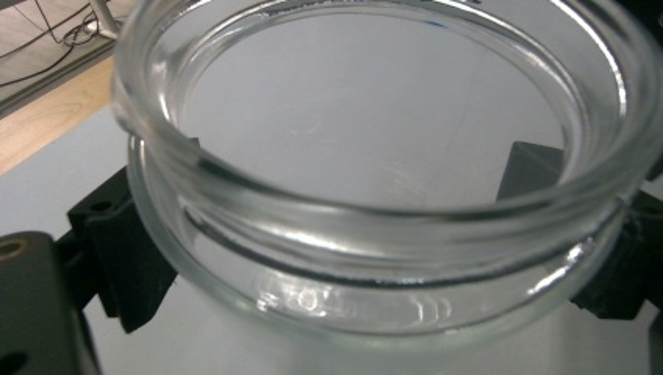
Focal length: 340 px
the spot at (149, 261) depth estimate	7.6 cm
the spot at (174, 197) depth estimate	7.4 cm
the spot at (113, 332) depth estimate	19.2 cm
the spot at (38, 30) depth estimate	163.3 cm
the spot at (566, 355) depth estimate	18.9 cm
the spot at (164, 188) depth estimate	7.5 cm
